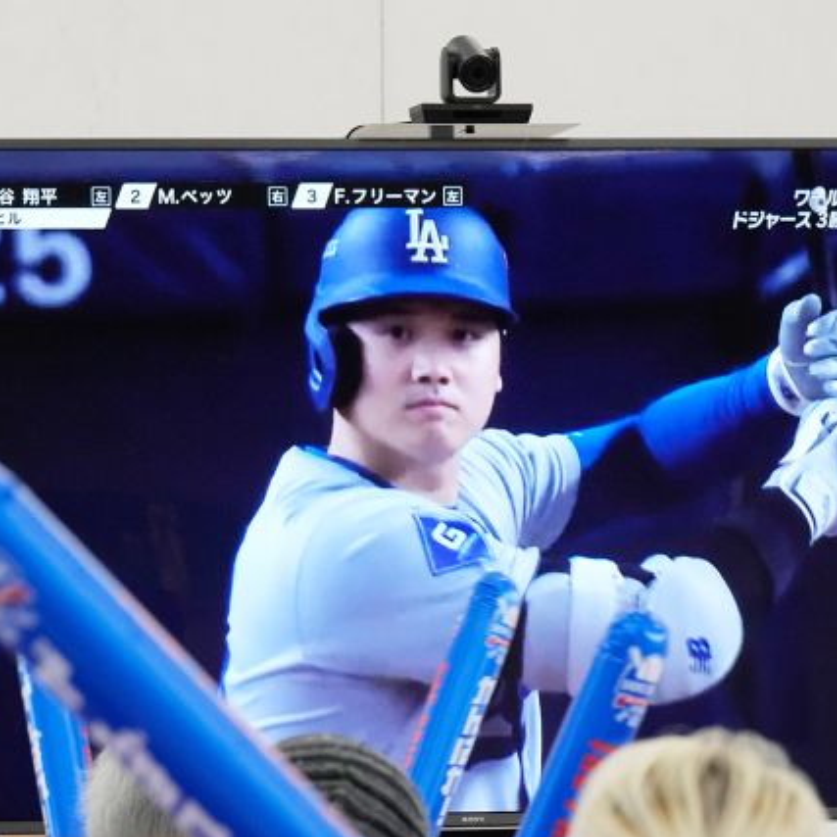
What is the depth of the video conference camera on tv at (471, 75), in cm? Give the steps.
Opposite edges: (410, 110), (533, 110)
True size ~ 21.2 cm
Apparent size = 533 - 410 = 123 px
Focal length ~ 5540 px
Distance from the camera = focal length * true size / apparent size = 5540 * 21.2 / 123 = 954.9 cm
